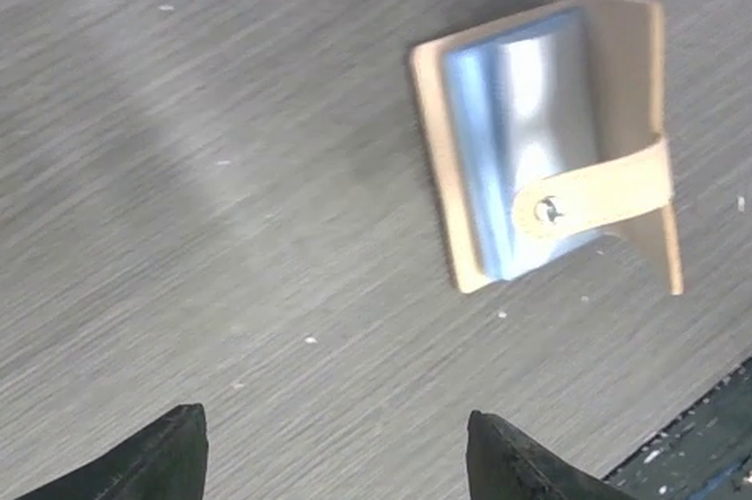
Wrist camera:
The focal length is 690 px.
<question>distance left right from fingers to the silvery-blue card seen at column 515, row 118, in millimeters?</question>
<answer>Right by 72 millimeters</answer>
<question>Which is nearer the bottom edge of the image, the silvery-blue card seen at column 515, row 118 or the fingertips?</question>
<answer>The fingertips</answer>
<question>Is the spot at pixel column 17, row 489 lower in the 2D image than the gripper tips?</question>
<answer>Yes</answer>
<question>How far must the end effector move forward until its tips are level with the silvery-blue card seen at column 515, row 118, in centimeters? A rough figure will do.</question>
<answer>16 centimeters</answer>
